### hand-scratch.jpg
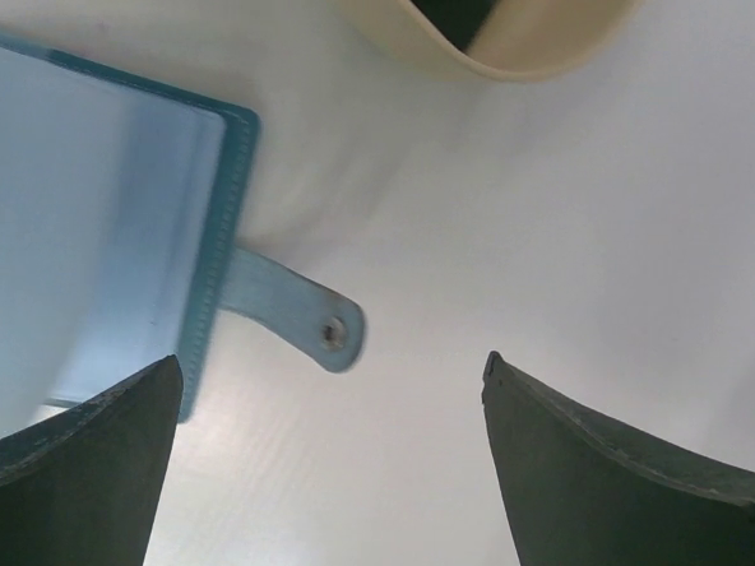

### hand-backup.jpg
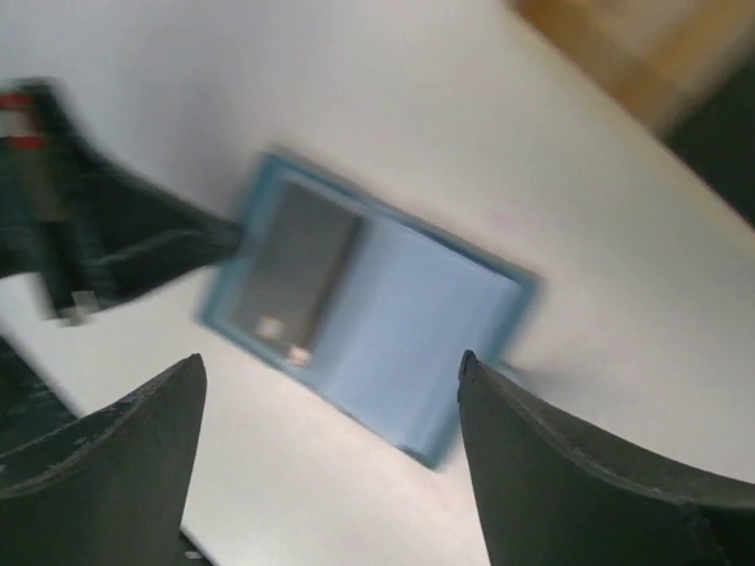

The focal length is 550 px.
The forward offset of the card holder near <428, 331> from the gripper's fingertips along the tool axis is 0.079 metres.
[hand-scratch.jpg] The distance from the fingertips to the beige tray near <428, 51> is 0.084 metres.
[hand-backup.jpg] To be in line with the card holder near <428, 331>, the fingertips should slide 0.047 metres right.
